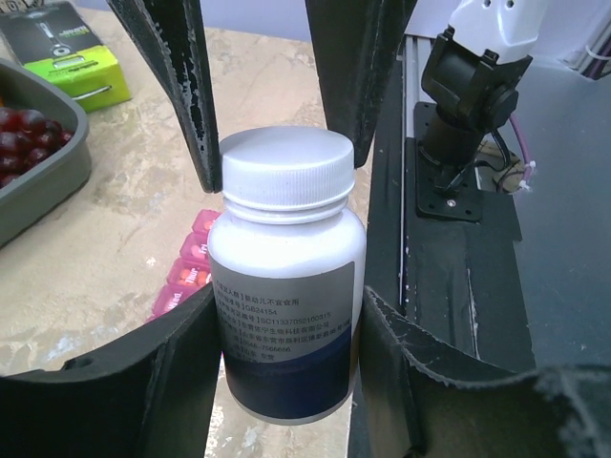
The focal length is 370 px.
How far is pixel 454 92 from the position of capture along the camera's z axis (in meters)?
0.35

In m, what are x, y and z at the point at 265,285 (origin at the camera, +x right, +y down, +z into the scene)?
(-0.012, 0.014, 0.099)

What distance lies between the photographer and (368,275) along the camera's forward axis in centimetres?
36.2

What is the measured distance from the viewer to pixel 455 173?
0.42 m

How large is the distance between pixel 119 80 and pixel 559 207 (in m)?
0.55

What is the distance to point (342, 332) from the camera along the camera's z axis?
0.12m

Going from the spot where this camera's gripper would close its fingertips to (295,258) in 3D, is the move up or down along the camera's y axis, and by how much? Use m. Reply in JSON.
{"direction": "up", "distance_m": 0.018}

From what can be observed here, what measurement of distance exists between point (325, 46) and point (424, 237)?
305 millimetres

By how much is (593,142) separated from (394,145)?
0.890 ft

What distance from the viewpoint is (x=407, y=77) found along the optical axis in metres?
0.56

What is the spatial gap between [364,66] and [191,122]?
0.165 feet

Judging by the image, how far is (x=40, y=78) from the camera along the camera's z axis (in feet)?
1.30

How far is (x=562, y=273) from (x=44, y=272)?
49.6 cm

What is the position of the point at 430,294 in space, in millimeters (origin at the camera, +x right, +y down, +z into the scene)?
(111, 58, 348)

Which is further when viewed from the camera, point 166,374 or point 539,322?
point 539,322

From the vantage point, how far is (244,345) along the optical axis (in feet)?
0.37

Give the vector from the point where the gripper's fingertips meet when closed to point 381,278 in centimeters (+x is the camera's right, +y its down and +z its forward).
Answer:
(7.6, 2.0, 21.4)

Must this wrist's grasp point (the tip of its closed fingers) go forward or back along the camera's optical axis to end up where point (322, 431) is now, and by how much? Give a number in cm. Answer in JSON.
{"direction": "forward", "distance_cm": 13.1}

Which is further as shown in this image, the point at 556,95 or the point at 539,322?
the point at 556,95

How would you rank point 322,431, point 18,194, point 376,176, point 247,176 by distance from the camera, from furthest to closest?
point 376,176 > point 18,194 > point 322,431 > point 247,176

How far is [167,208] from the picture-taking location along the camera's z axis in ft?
1.27

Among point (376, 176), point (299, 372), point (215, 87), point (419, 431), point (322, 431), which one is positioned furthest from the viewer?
point (215, 87)

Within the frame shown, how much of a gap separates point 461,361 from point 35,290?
372 millimetres

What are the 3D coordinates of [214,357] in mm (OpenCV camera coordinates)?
(-33, 43, 126)

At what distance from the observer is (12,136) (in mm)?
335

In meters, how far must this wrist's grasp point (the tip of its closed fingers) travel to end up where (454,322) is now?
0.24
